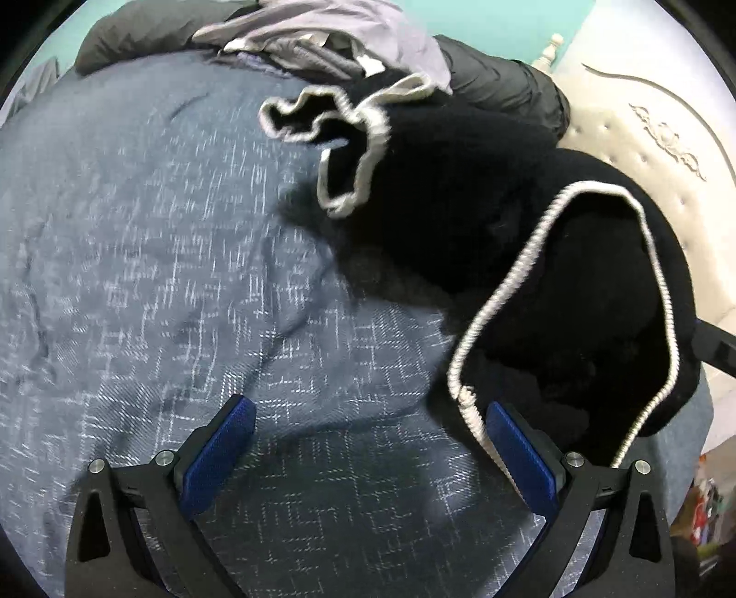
Query: At which pixel can you see a blue bed, and how far away, in centimetres?
Result: (161, 276), 11.9 cm
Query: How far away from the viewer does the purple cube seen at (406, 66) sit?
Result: This image doesn't seem to have a purple cube in it.
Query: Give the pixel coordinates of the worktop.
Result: I can't tell, because I don't see any worktop.
